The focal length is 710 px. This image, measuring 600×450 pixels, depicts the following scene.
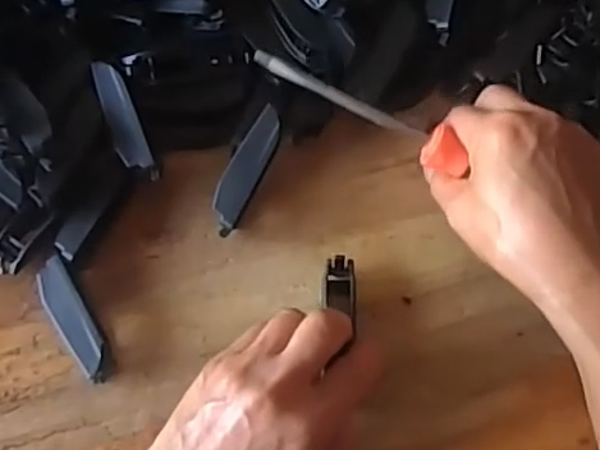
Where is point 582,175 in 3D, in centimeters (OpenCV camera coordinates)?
(12.7, -2.2, 32.7)

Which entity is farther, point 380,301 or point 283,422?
point 380,301

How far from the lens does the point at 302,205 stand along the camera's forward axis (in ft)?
1.32

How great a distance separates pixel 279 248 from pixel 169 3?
149 millimetres

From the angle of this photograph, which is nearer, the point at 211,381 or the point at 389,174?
the point at 211,381

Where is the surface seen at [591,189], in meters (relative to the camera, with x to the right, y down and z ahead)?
(0.130, -0.016, 0.326)

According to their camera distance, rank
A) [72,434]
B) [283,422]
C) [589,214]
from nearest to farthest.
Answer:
[283,422]
[589,214]
[72,434]

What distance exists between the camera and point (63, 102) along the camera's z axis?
386mm

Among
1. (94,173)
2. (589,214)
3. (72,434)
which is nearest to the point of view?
(589,214)

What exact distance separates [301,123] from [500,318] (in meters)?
0.15

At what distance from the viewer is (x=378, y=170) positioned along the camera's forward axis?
41.1cm

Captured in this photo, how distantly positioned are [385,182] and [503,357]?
11.4 cm

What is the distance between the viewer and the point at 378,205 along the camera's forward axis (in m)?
0.41

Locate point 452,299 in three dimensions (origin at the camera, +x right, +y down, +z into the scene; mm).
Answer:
(81, 40, 386)

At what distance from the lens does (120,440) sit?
355 mm

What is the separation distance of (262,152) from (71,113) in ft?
0.36

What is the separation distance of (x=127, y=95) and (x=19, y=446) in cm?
19.2

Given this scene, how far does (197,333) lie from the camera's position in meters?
0.38

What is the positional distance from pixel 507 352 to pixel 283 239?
0.432ft

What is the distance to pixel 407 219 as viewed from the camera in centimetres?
40.2

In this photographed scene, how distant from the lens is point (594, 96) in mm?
415

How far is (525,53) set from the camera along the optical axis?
0.42 metres

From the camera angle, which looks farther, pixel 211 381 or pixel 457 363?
pixel 457 363
